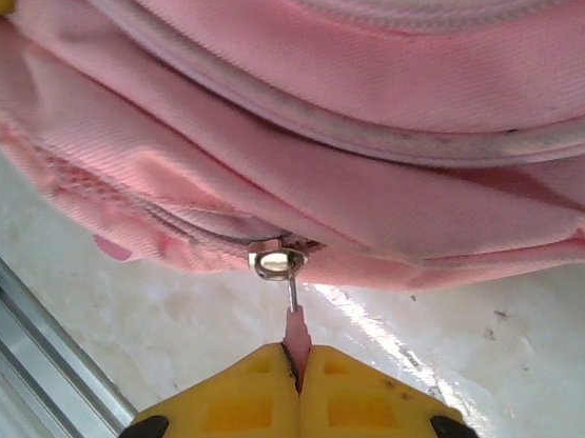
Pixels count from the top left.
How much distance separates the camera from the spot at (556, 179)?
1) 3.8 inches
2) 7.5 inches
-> 1
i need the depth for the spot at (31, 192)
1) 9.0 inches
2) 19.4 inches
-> 1
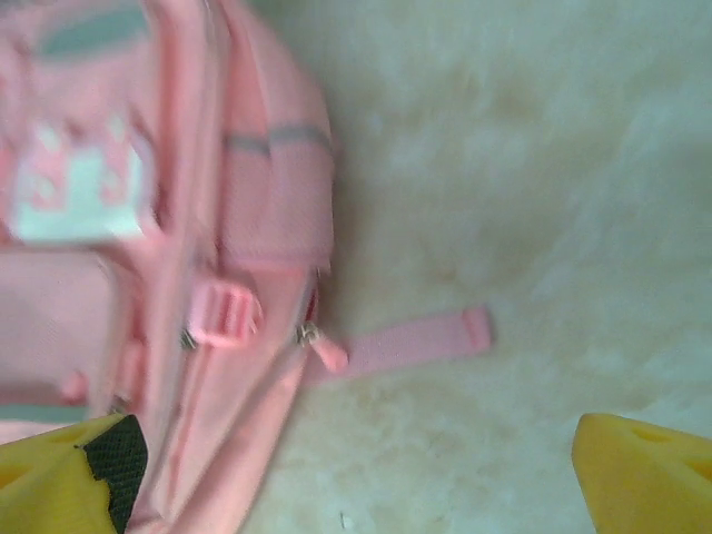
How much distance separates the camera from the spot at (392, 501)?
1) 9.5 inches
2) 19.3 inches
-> 1
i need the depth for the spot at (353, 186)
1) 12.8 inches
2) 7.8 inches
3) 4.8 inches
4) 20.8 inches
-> 1
